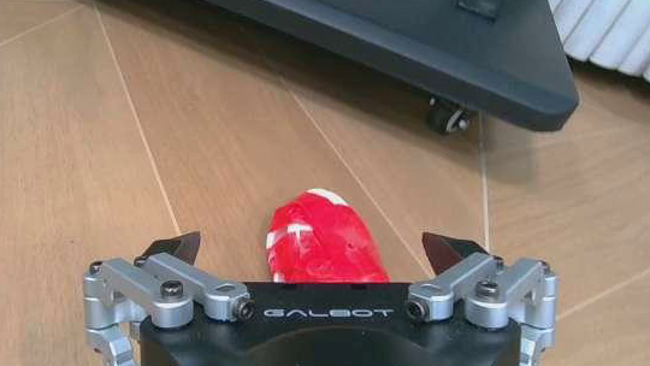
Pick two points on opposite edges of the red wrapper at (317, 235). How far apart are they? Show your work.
Actual size ≈ 6.0 cm
Opposite edges: (267, 235), (371, 235)
Size in pixels = 371 − 267 = 104 px
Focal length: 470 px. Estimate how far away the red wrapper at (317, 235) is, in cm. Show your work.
Distance from the camera = focal length × actual size ÷ size in pixels = 470 × 6.0 ÷ 104 = 27.1 cm
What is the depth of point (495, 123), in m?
0.473
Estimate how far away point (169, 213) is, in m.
0.286
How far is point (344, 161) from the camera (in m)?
0.367
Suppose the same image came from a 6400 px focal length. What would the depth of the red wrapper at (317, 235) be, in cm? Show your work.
Distance from the camera = focal length × actual size ÷ size in pixels = 6400 × 6.0 ÷ 104 = 369.2 cm
